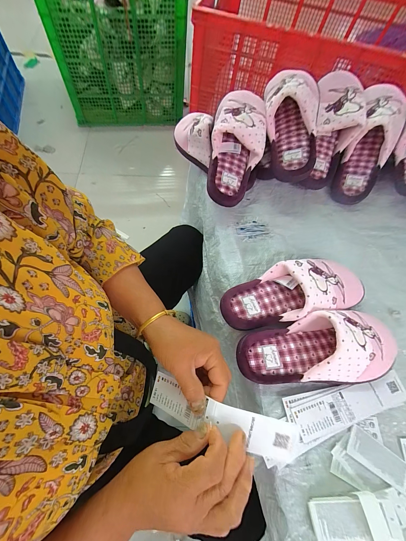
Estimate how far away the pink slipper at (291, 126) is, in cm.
43.5
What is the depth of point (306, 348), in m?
0.29
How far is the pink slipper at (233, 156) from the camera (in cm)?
42.6
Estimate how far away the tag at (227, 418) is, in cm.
27.2
